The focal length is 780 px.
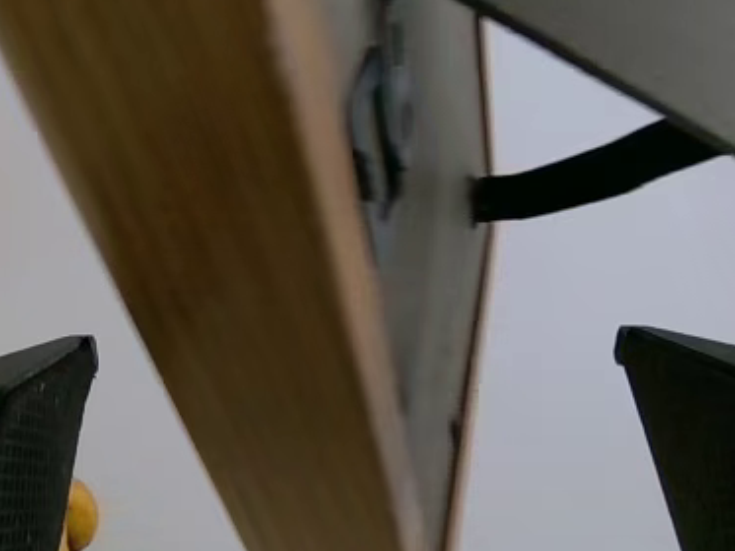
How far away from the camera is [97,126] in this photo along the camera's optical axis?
0.064m

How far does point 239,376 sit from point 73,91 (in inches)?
1.36

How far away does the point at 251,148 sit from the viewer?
6.3cm

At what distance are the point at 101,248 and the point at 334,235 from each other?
0.023m

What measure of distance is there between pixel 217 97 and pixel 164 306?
24 mm

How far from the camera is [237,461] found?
0.091 metres

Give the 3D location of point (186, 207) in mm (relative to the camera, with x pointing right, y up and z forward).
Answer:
(-16, 6, 68)

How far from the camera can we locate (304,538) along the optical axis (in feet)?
0.329

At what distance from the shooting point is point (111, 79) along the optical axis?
6.1cm

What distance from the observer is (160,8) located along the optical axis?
0.206 ft

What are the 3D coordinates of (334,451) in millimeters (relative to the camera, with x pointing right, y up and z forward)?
(-4, -20, 89)

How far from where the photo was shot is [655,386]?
102mm

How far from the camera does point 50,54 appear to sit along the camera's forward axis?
0.062 meters

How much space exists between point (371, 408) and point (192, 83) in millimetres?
40

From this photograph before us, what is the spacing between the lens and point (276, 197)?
66mm

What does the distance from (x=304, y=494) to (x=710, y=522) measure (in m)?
0.045

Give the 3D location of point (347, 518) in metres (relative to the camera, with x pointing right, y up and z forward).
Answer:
(-0.003, -0.030, 0.096)
